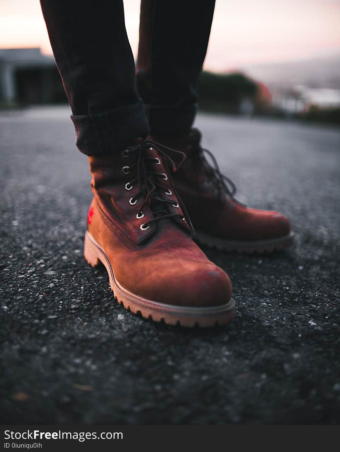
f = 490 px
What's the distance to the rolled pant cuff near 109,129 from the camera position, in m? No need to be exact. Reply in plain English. Measured from the camera, the rolled pant cuff near 109,129 is 0.77 meters away.
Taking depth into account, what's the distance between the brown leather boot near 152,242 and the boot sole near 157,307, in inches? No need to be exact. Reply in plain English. Going straight from the brown leather boot near 152,242 to the boot sole near 157,307 covers 4 inches.
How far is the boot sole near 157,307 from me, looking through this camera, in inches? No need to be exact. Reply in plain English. The boot sole near 157,307 appears at a camera distance of 27 inches.
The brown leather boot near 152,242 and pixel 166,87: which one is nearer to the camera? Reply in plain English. The brown leather boot near 152,242 and pixel 166,87 differ in depth, and the closer of them is the brown leather boot near 152,242.
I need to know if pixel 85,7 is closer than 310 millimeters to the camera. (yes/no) No.
